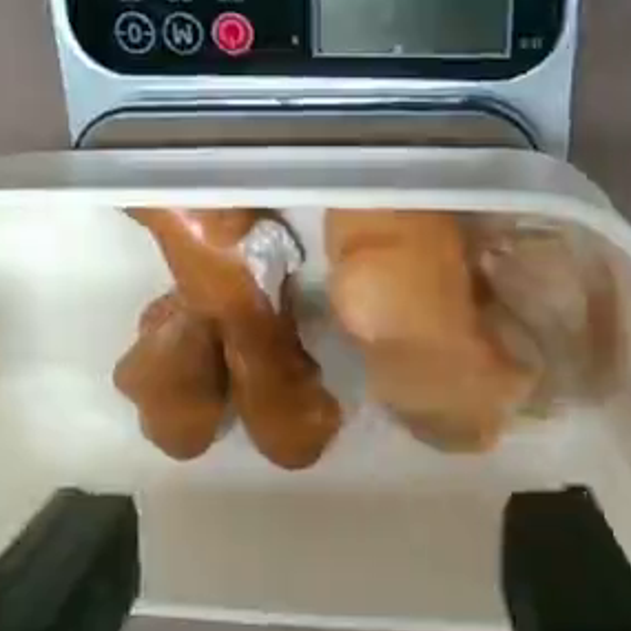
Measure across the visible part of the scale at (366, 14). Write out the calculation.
Real span ≈ 14.7 cm
Edges: (52, 11), (577, 21)
Span in pixels = √((577 - 52)² + (21 - 11)²) = 525 px
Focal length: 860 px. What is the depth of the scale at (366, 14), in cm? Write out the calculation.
Distance from the camera = focal length · real span / span in pixels = 860 · 14.7 / 525 = 24.1 cm
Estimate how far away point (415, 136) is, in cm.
24.4
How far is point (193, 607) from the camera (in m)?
0.223
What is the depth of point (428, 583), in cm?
22.5
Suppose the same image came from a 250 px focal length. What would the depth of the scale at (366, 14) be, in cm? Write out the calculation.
Distance from the camera = focal length · real span / span in pixels = 250 · 14.7 / 525 = 7.0 cm
